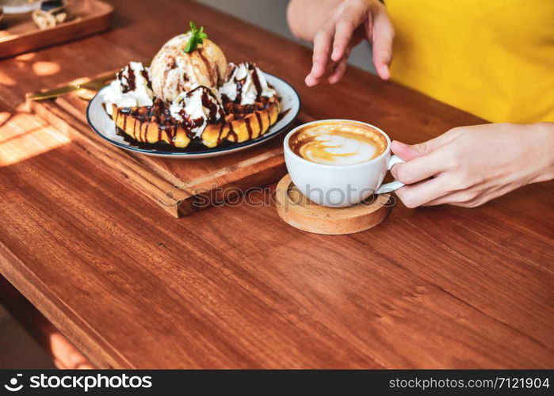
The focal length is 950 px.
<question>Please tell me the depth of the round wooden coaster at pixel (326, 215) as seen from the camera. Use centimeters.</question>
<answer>91.7</answer>
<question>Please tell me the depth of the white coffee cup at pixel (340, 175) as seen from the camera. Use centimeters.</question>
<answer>88.4</answer>
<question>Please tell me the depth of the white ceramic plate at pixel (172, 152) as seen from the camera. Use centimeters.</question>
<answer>96.1</answer>
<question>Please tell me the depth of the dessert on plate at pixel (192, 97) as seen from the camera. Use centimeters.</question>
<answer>97.8</answer>
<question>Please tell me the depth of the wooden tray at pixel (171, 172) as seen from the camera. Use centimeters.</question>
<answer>97.4</answer>
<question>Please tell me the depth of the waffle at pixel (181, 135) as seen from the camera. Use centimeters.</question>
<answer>97.3</answer>
